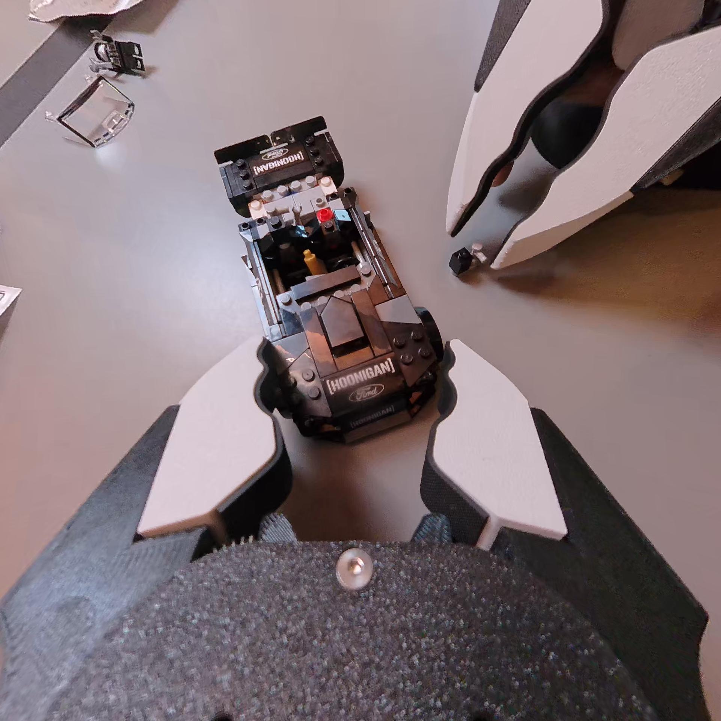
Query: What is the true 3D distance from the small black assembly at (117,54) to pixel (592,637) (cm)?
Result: 40.5 centimetres
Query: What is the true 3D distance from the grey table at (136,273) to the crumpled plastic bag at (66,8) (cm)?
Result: 29.8 centimetres
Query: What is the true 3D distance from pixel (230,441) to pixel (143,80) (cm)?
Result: 32.6 centimetres
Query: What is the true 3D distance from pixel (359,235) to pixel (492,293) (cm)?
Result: 7.7 centimetres
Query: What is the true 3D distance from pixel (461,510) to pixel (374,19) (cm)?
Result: 35.8 centimetres
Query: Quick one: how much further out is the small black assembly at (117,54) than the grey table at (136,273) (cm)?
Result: 5.3 centimetres
